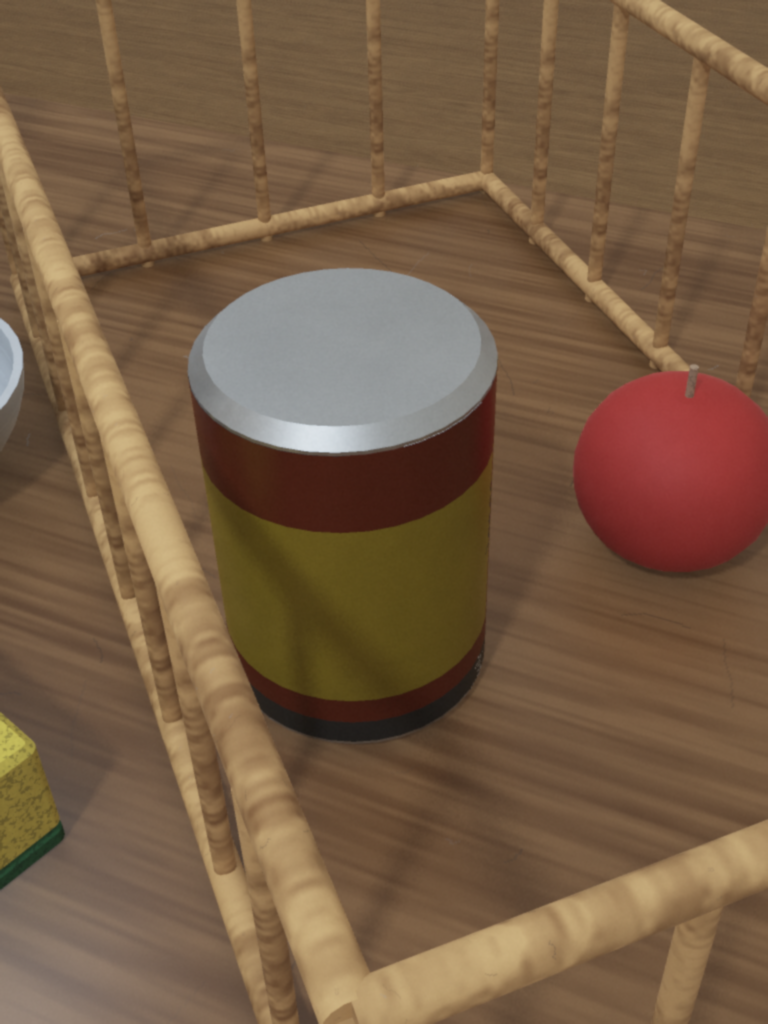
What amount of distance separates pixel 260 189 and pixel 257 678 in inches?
10.55

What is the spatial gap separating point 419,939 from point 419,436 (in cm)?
12.2

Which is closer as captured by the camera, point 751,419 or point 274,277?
point 751,419

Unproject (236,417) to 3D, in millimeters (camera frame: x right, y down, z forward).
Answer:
(-33, -21, 279)

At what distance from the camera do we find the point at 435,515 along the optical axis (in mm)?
294

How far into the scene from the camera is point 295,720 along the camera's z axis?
34.0 centimetres

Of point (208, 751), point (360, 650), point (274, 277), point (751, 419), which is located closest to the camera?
point (208, 751)

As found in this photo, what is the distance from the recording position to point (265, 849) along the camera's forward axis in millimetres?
177

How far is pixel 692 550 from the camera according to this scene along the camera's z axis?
0.363 metres

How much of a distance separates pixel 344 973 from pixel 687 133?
12.87 inches

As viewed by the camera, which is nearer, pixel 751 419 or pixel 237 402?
pixel 237 402

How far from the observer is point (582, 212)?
22.20 inches

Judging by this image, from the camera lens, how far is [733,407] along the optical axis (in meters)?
0.363

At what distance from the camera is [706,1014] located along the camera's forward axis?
0.938ft

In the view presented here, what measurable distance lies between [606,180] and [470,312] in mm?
194

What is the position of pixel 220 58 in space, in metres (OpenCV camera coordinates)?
(-0.373, -1.035, 2.859)

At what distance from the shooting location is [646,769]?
0.337 m

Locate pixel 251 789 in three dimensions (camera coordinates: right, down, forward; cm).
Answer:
(-1.9, 4.1, 18.4)

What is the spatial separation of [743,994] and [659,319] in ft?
0.819

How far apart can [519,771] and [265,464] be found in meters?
0.117

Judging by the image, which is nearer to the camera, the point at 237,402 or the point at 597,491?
the point at 237,402

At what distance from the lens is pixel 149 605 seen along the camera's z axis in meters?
0.309

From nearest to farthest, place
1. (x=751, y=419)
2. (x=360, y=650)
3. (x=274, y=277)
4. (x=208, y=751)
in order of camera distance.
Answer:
1. (x=208, y=751)
2. (x=360, y=650)
3. (x=751, y=419)
4. (x=274, y=277)
